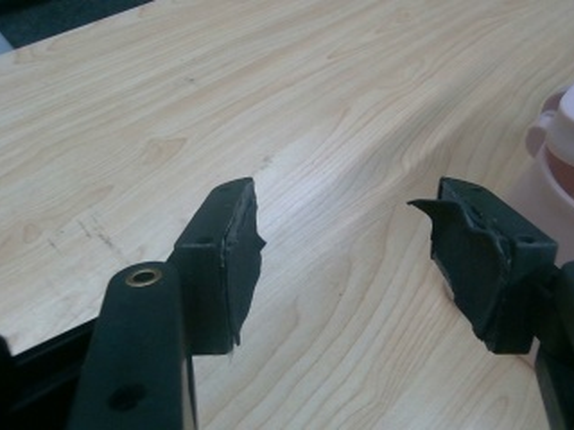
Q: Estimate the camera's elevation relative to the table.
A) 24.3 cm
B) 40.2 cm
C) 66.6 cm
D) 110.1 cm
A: A) 24.3 cm
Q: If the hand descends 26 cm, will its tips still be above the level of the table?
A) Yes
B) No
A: B) No
